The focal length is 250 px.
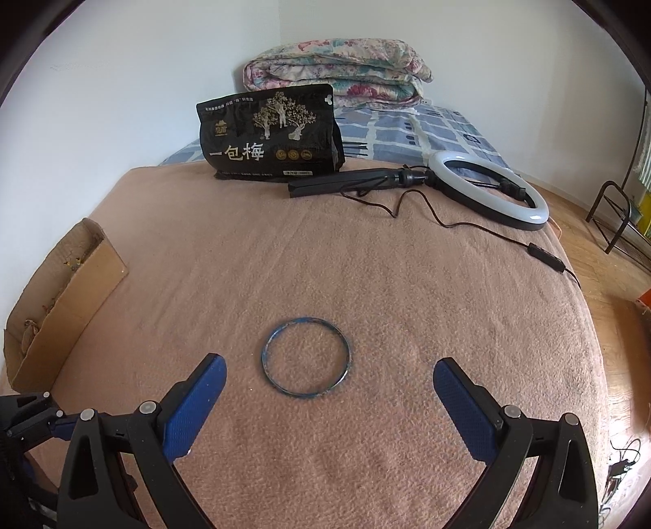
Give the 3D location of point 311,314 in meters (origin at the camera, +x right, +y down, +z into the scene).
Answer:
(-0.014, 0.028, 0.217)

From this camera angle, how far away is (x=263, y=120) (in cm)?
30.2

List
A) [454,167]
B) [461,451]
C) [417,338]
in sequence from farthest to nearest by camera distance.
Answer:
[454,167] > [417,338] > [461,451]

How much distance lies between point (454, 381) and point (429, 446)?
97 mm

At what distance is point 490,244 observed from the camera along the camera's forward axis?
275 millimetres

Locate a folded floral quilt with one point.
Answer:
(338,65)

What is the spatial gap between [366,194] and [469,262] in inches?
6.77

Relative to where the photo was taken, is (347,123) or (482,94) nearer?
(347,123)

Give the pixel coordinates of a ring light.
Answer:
[488,189]

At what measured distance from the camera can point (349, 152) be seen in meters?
0.478

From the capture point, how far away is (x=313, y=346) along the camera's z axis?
19.7cm

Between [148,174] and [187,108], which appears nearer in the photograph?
[148,174]

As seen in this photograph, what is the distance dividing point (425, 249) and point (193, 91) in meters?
0.903

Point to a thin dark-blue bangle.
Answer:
(304, 357)

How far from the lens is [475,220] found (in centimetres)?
30.5

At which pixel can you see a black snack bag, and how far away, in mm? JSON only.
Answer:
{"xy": [270, 134], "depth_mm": 317}

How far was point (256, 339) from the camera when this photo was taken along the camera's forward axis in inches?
7.96

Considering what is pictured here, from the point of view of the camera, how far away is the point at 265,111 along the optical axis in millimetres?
290

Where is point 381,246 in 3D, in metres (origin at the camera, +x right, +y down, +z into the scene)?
(0.060, -0.040, 0.271)

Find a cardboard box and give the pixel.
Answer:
(64,293)

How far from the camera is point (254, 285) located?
9.42 inches

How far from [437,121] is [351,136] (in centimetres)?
48.1
